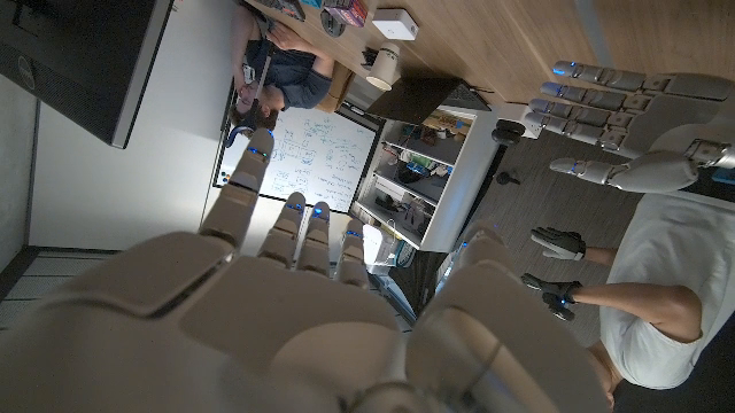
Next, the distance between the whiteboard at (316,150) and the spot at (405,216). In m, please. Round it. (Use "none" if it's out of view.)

0.9 m

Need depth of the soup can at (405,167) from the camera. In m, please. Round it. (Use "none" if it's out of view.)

none

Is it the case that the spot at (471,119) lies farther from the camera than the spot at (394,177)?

No

